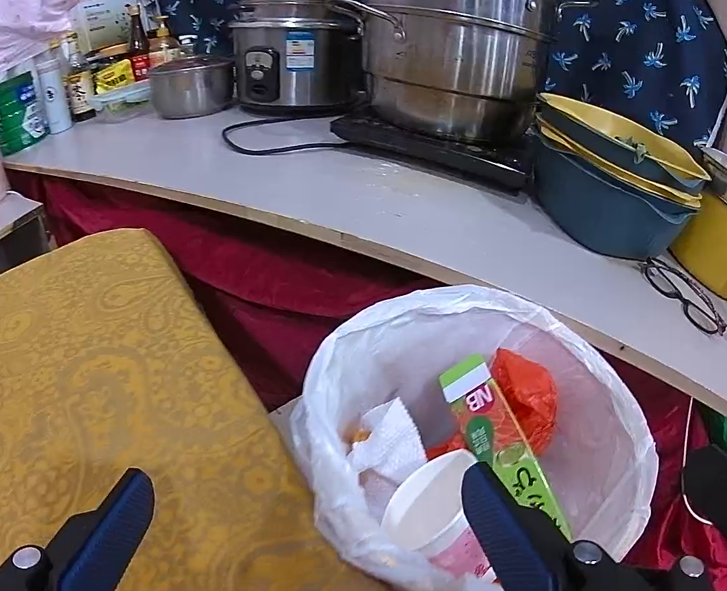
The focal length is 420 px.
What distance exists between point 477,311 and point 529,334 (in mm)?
52

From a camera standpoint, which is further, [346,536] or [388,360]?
[388,360]

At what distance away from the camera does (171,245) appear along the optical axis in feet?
1.94

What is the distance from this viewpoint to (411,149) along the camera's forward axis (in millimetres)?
534

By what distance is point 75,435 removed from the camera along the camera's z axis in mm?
231

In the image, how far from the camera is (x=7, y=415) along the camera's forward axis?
0.749 ft

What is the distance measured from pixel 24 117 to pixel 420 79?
84.8 cm

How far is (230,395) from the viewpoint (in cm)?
28.0

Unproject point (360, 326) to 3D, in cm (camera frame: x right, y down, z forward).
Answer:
(-0.2, 2.1, 28.8)

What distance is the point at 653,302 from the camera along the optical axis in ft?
1.24

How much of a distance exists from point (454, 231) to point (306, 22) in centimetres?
48.7

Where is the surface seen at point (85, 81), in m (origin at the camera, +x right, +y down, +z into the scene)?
(-0.654, -0.567, 0.768)

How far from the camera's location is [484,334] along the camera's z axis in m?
0.36

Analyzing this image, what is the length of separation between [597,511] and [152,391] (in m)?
0.35

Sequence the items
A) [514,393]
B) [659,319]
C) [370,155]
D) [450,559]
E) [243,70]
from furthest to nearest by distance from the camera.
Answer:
[243,70] > [370,155] > [659,319] > [514,393] > [450,559]

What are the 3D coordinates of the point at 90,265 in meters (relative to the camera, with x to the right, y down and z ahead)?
(-0.297, -0.042, 0.389)

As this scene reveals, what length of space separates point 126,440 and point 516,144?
584 millimetres

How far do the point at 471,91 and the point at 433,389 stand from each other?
0.36 metres

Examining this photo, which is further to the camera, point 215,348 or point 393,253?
point 393,253

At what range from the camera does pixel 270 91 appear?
67.9cm

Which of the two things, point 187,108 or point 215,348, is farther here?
point 187,108

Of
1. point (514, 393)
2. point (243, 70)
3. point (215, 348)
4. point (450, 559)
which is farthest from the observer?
point (243, 70)

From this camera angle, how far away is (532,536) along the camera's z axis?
7.4 cm
